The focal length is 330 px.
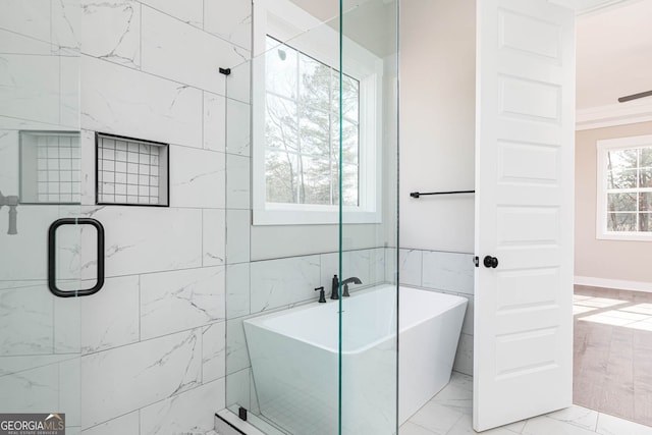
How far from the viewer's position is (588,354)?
2.77 meters

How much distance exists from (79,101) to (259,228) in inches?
35.4

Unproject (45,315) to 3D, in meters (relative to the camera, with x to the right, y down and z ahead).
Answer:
(-0.90, 0.31, 1.08)

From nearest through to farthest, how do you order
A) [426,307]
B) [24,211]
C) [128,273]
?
1. [24,211]
2. [128,273]
3. [426,307]

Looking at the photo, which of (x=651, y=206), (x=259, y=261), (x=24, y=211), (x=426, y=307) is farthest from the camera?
(x=651, y=206)

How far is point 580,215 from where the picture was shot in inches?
226

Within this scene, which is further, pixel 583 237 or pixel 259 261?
pixel 583 237

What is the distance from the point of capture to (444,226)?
2.55 metres

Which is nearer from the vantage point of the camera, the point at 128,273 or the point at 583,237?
the point at 128,273

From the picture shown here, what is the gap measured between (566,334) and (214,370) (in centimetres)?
200

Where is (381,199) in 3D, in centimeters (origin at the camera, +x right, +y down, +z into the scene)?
(21, -7, 127)

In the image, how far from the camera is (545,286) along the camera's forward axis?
1913 mm

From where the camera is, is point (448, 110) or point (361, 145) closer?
point (361, 145)

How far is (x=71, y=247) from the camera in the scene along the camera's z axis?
1.15 metres

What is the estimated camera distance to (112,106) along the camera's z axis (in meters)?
1.37

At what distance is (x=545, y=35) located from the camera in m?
1.91

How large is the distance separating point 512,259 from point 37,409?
2132mm

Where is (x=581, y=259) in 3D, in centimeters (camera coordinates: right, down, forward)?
(444, 73, 581)

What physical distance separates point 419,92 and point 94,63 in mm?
2204

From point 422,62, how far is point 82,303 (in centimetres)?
272

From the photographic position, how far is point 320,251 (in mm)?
1506

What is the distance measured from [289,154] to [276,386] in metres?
1.11

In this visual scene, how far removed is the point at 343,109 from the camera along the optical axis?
3.82ft
